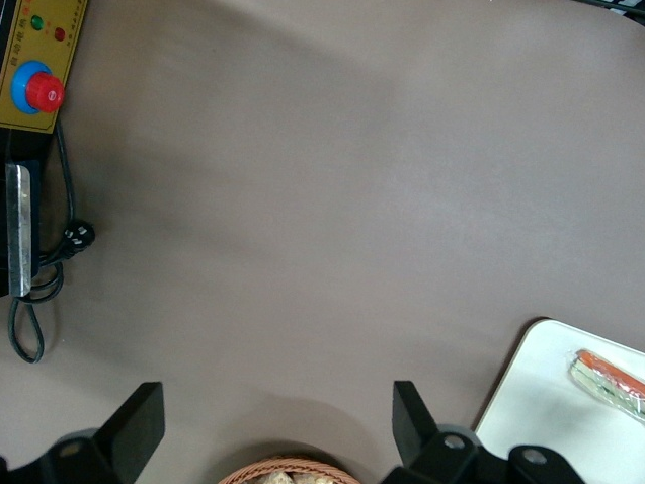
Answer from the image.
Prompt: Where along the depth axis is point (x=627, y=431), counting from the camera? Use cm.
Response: 54.1

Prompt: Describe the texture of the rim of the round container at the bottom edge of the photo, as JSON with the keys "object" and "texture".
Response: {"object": "rim of the round container", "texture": "woven, like wicker"}

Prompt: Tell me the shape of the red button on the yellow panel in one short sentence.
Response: The red button is round.

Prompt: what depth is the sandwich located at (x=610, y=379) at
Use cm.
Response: 48.6

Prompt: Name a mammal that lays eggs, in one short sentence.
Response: The platypus is a mammal that lays eggs.

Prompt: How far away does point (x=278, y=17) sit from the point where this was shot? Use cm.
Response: 47.5

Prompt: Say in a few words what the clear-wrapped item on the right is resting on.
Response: On a white tray

